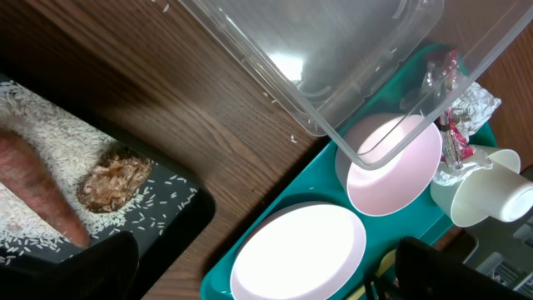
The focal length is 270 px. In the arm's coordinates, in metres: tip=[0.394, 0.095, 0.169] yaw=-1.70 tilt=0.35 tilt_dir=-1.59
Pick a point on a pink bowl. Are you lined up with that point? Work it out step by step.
Pink bowl: pixel (381, 190)
Where the gripper would land: (201, 113)
Gap right in the image ≈ 0.205 m
Gap up in the image ≈ -0.109 m
Image right, in the arm's axes = (cos(yaw), sin(yaw)) = (cos(-1.70), sin(-1.70)) = (-0.129, -0.992)
Image up, in the arm's axes = (-sin(yaw), cos(yaw)) = (0.992, -0.129)
Move = gap right · image right + gap up · image up = 0.205 · (-0.129, -0.992) + (-0.109) · (0.992, -0.129) = (-0.135, -0.189) m
Target = tip + move = (0.394, 0.095) + (-0.135, -0.189) = (0.259, -0.094) m
Distance to move = √((-0.135)² + (-0.189)²) = 0.232 m
Lined up (within 0.02 m)? 0.232 ≥ 0.02, so no
